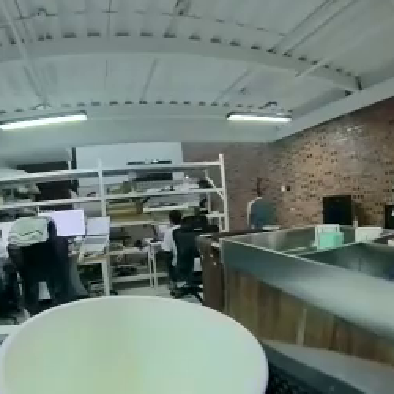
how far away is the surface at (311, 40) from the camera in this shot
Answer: 2.46 m
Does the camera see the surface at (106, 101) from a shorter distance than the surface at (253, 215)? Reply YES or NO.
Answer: YES
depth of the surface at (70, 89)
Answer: 2.72 m
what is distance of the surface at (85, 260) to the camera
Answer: 2.09 m
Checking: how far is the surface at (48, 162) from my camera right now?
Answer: 4.41 m
